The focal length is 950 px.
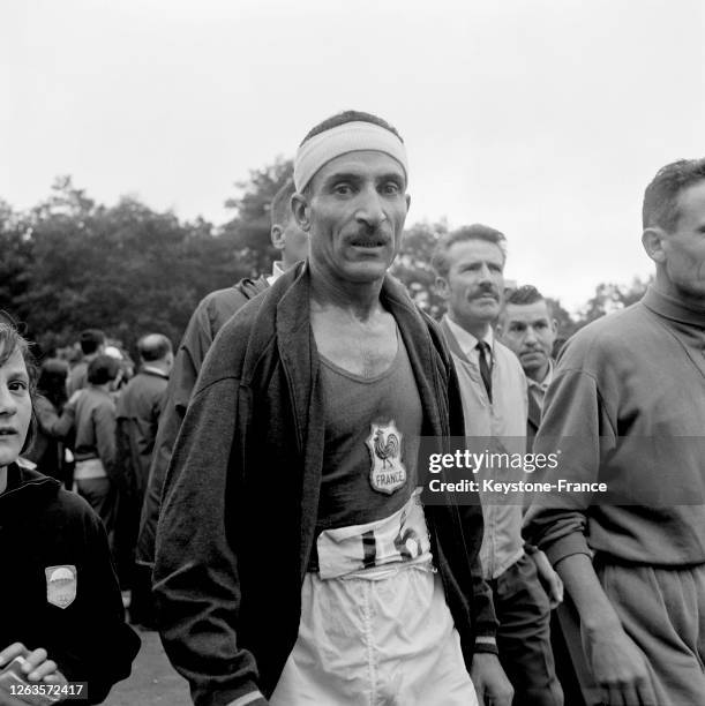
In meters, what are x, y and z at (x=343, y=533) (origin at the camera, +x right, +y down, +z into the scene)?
(-0.02, 0.46, 2.43)

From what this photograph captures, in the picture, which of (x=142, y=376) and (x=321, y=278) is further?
(x=142, y=376)

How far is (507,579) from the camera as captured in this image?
4.77m

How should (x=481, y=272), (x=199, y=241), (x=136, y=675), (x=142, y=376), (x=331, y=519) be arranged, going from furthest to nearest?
1. (x=199, y=241)
2. (x=142, y=376)
3. (x=136, y=675)
4. (x=481, y=272)
5. (x=331, y=519)

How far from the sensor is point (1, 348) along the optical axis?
2.72m

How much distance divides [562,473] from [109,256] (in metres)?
53.2

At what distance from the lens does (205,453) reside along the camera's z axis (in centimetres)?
235

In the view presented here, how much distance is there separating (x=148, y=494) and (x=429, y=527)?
190 centimetres

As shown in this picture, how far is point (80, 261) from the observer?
5334 cm

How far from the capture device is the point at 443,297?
5207mm

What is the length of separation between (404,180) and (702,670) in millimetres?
1766

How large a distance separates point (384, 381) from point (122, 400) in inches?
225

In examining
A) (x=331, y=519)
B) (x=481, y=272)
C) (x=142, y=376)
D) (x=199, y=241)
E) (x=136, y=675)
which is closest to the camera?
(x=331, y=519)

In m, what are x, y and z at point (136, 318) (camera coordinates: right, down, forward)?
(-11.64, -1.84, 51.34)

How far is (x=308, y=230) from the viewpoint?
273cm

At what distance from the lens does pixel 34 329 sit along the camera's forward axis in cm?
5038

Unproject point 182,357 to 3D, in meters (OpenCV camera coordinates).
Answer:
(-0.71, 0.02, 4.00)

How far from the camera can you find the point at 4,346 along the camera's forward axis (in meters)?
2.73

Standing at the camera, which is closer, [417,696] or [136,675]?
[417,696]

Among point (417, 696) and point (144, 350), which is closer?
point (417, 696)

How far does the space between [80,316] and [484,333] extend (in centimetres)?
4824

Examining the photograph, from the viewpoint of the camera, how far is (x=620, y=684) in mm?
2865

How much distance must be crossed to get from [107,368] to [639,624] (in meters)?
6.42
